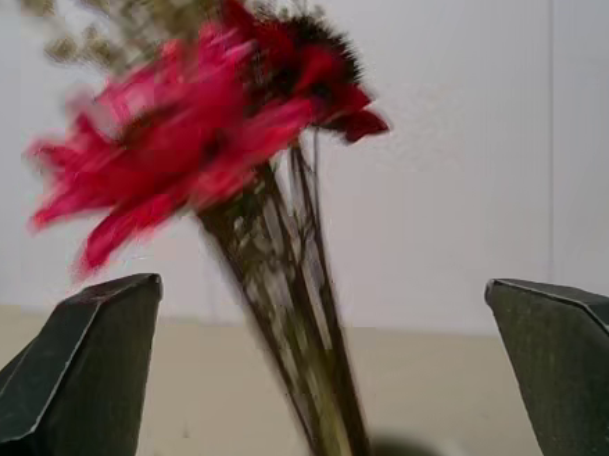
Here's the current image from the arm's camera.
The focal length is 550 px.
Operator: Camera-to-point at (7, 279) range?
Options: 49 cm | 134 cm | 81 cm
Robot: 81 cm
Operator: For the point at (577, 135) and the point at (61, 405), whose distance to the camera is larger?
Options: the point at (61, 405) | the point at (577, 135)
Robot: the point at (577, 135)
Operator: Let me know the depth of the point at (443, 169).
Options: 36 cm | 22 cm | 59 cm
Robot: 59 cm
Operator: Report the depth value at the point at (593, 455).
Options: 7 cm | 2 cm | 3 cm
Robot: 7 cm
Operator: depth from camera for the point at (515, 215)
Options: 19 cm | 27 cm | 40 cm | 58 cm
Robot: 58 cm
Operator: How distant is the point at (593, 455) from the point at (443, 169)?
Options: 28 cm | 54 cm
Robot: 54 cm
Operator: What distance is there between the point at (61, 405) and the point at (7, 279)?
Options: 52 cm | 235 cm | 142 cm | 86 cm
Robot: 86 cm
